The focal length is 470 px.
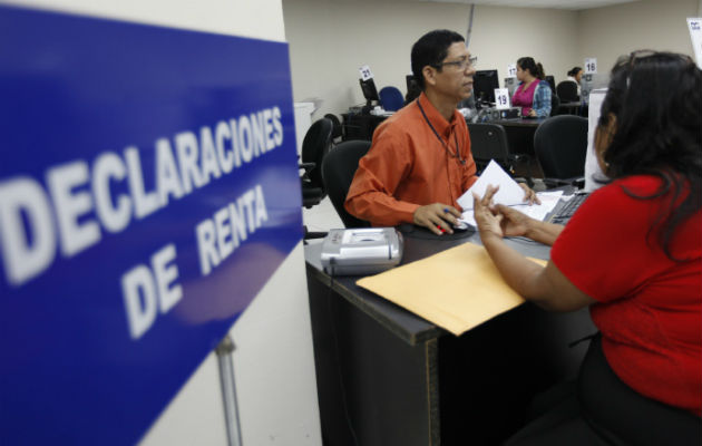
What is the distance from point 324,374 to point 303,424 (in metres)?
0.40

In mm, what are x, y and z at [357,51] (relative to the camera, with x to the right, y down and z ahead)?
(100, -2798, 7664)

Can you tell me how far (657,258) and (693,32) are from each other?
2048 mm

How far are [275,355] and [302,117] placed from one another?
5039 mm

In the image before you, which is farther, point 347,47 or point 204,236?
point 347,47

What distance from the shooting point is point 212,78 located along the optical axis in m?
0.62

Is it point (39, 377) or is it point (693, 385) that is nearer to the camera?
point (39, 377)

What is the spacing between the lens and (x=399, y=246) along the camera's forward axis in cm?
111

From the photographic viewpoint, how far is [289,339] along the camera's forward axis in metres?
0.94

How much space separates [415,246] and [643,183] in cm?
60

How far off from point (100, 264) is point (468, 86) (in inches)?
61.6

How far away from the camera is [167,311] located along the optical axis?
1.69 feet

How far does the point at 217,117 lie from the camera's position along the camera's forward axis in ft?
2.07

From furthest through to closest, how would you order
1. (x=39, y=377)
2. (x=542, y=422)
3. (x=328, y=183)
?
(x=328, y=183) > (x=542, y=422) > (x=39, y=377)

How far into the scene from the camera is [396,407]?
3.61 ft

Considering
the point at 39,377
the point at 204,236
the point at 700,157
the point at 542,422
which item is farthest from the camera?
the point at 542,422

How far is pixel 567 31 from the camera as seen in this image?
10.8m

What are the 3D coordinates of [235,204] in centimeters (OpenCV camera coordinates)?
(-17, -3, 68)

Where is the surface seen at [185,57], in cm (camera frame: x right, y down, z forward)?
(-20, -20, 56)

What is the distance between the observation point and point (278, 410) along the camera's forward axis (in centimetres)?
89

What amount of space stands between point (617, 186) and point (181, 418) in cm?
74

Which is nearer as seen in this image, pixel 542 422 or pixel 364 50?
pixel 542 422

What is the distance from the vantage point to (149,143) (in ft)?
1.60
